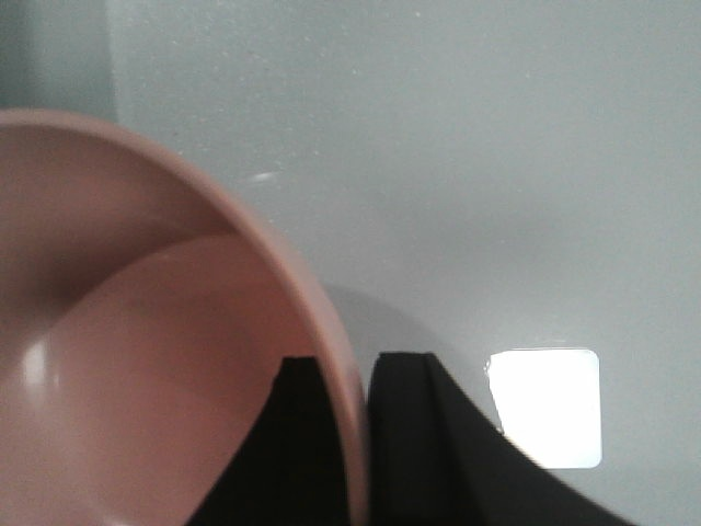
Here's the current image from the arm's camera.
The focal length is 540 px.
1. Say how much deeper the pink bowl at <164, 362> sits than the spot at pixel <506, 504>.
Roughly 3.4 inches.
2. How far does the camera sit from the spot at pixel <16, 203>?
Close to 5.2 inches.
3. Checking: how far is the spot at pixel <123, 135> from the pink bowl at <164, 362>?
I get 3.0 inches.
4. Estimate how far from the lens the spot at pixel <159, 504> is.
Roughly 5.9 inches.
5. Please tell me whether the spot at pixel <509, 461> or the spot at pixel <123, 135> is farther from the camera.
It would be the spot at pixel <123, 135>.
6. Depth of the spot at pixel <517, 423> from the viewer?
I'd say 7.2 inches.
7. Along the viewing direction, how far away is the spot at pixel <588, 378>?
It's about 7.1 inches away.
